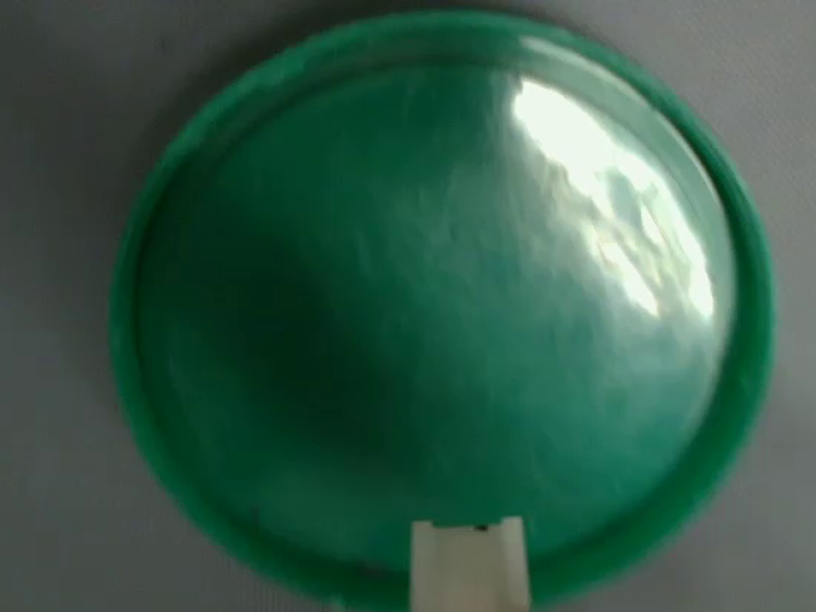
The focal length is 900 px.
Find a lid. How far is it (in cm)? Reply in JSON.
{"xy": [439, 297], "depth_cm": 12.3}
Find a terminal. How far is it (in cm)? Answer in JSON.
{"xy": [471, 608], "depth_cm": 10.4}
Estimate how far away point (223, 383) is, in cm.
12.7
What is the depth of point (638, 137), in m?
0.114
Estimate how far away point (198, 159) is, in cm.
11.4
